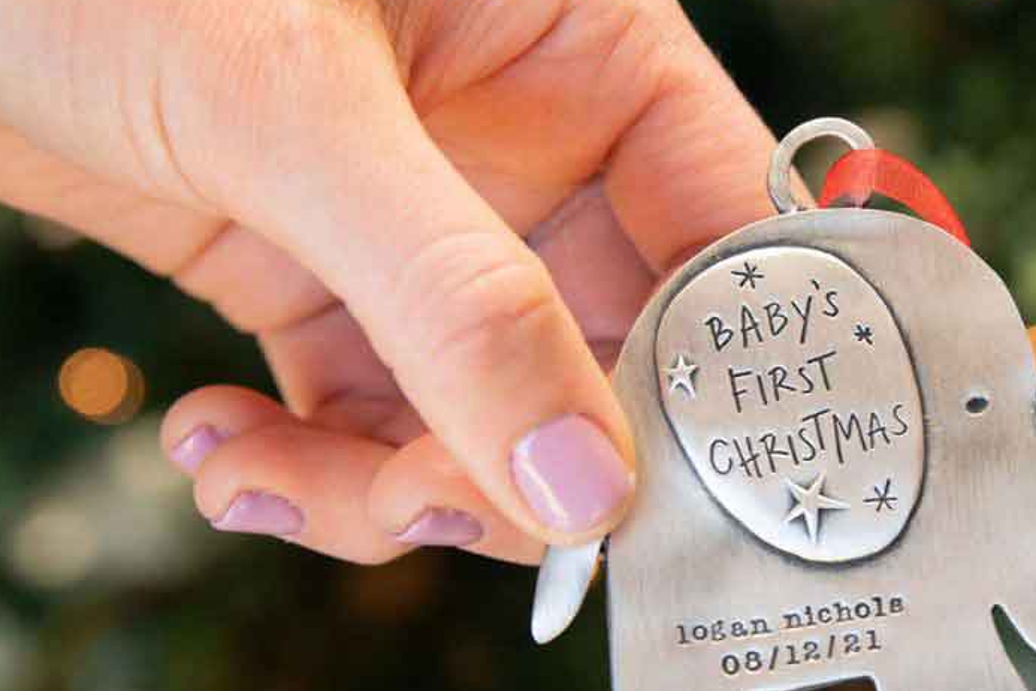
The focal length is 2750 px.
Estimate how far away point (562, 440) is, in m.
0.309
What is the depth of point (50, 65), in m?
0.321
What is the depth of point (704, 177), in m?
0.366
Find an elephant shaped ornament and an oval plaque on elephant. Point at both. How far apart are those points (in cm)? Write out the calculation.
Elephant shaped ornament: at (855, 492), depth ≈ 32.7 cm
Oval plaque on elephant: at (794, 401), depth ≈ 32.7 cm
Difference in the image plane ≈ 1.3 cm
Depth difference = 32.7 − 32.7 = 0.0 cm
Total distance = √(difference in the image plane² + depth difference²) = √(1.3² + 0.0²) = 1.3 cm
